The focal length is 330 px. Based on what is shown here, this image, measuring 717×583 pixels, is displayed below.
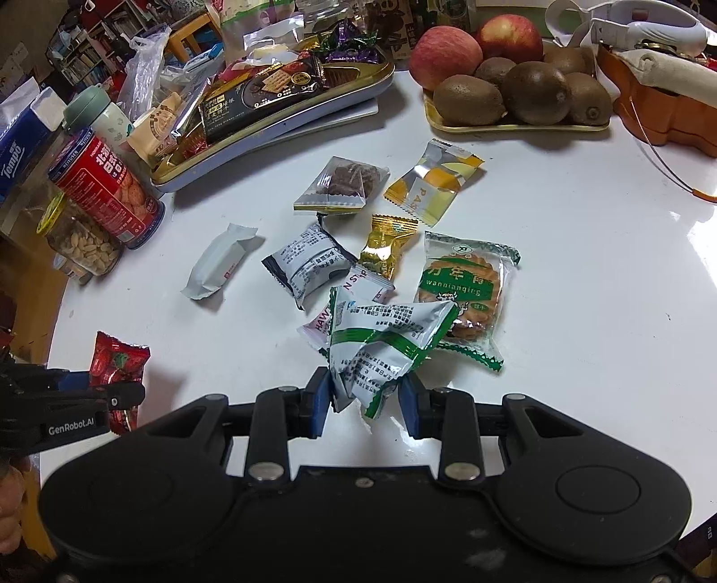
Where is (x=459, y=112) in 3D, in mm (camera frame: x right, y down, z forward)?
(81, -158, 254)

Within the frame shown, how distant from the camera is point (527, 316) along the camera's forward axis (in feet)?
0.635

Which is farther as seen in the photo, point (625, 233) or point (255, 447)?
point (625, 233)

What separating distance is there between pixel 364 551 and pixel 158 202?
1.442 ft

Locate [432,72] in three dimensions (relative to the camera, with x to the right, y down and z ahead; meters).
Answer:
(0.064, -0.213, 0.267)

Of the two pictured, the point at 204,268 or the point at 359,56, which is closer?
the point at 204,268

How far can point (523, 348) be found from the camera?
0.610ft

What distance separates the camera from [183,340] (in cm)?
25.9

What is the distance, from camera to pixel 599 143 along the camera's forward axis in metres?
0.238

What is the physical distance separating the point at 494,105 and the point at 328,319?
22.5cm

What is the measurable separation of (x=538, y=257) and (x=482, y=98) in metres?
0.145

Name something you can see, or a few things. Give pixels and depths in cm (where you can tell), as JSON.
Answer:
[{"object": "crumpled green-and-white snack packet", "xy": [386, 341], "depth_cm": 13.7}, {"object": "gold candy", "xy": [386, 245], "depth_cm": 22.6}, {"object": "orange holder", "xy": [659, 117]}, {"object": "black-and-white packet", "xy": [309, 265], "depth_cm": 22.4}, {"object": "gold snack tray", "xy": [381, 74], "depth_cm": 27.8}, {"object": "green biscuit pack", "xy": [466, 287], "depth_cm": 18.9}]

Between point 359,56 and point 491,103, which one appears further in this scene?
point 359,56

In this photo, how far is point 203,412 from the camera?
78mm

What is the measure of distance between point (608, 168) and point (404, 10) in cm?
28.8

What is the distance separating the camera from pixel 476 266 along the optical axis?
0.194 metres

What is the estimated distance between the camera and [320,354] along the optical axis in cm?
22.0

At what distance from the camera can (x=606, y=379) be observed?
6.33 inches
